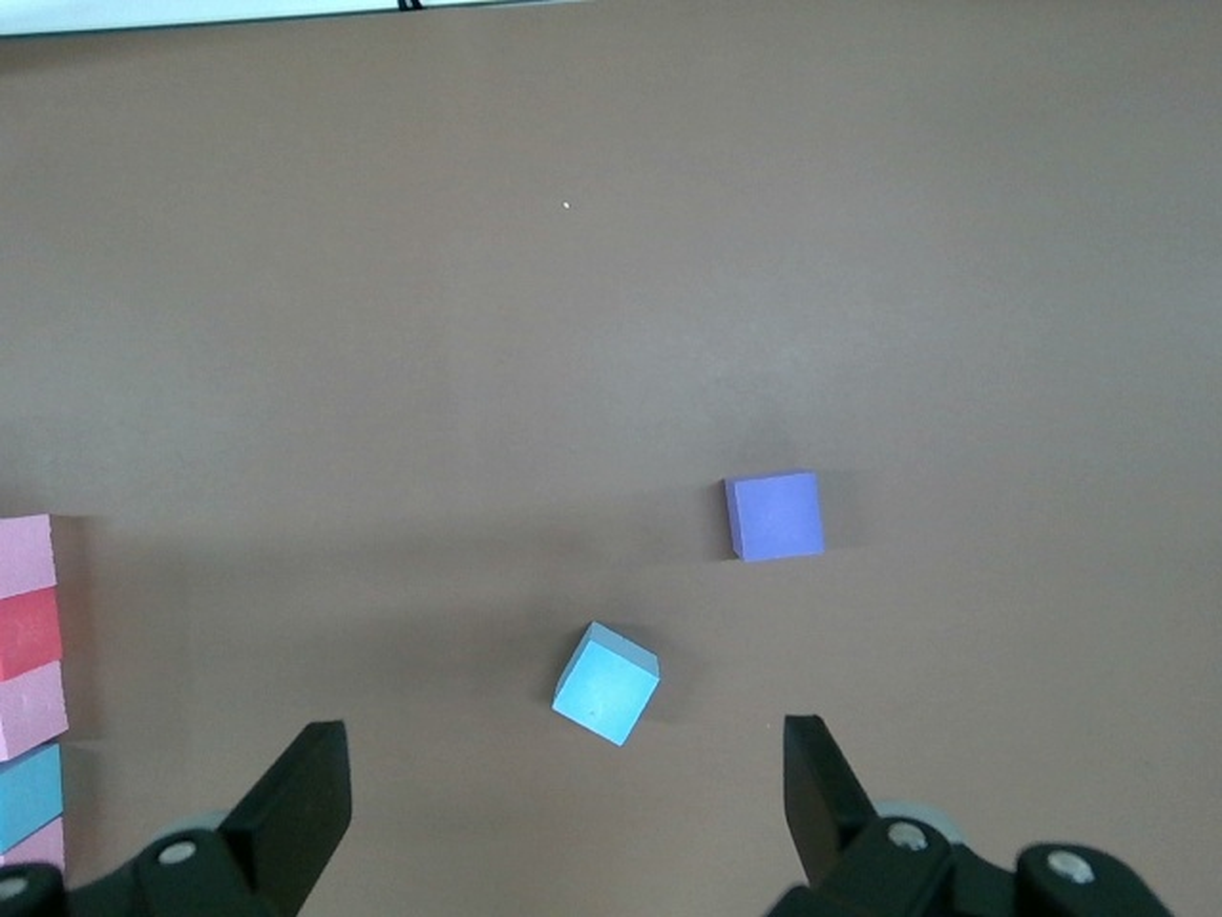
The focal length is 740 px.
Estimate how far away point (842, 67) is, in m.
0.583
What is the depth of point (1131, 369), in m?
0.587
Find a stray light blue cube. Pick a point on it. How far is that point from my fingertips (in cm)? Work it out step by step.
Where the fingertips would meet: pixel (567, 730), depth ≈ 16.4 cm
Stray light blue cube: pixel (606, 684), depth ≈ 54.5 cm
Ahead = object depth - fingertip depth = 54.5 - 16.4 = 38.1 cm
Right of the fingertips ≈ 0.4 cm
Down from the fingertips ≈ 10.5 cm
Total distance = √(ahead² + right² + down²) = √(38.1² + 0.4² + 10.5²) = 39.5 cm
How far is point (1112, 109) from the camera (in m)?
0.580
